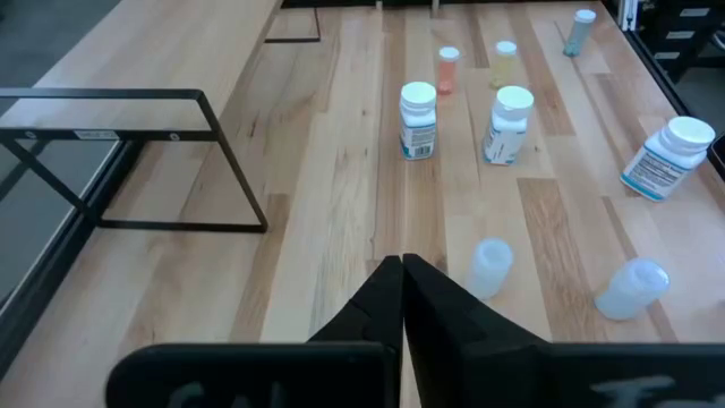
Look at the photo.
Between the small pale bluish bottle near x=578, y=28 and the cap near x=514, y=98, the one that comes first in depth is the cap.
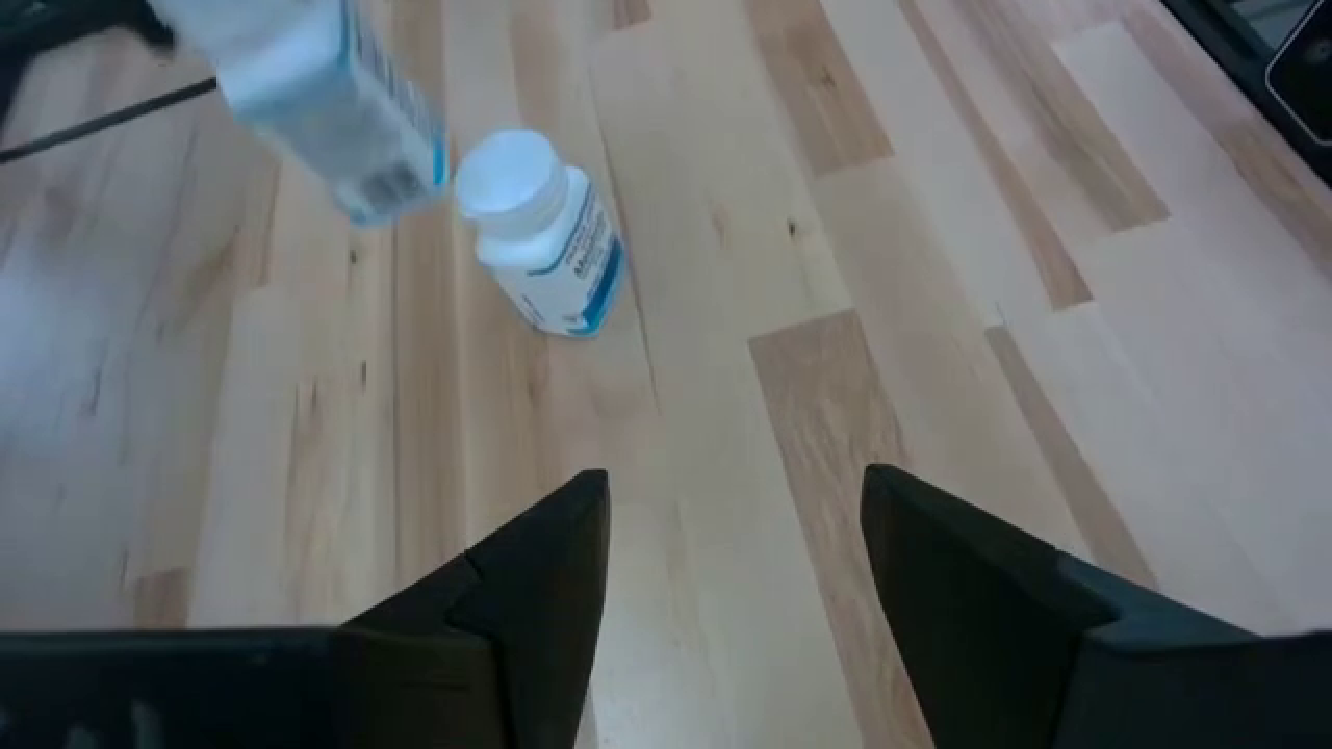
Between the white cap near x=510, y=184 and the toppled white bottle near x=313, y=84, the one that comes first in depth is the toppled white bottle.
